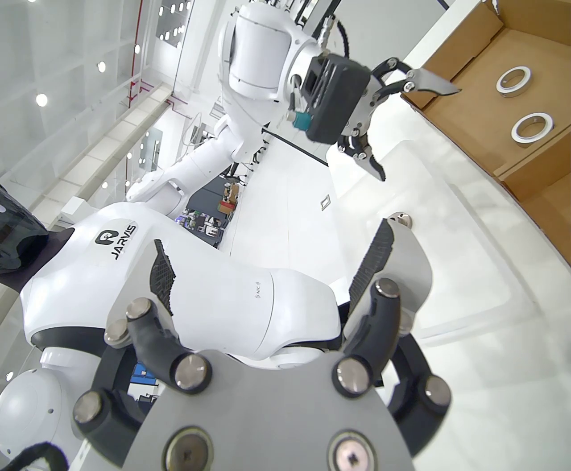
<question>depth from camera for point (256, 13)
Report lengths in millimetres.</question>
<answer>~243 millimetres</answer>
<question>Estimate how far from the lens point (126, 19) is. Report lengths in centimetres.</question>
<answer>~405.2 centimetres</answer>
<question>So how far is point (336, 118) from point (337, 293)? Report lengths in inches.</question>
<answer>~36.2 inches</answer>
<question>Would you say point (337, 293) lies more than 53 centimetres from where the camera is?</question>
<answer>Yep</answer>
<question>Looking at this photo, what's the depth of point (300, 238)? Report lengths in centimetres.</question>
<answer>~238.7 centimetres</answer>
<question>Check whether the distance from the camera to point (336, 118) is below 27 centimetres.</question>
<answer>Yep</answer>
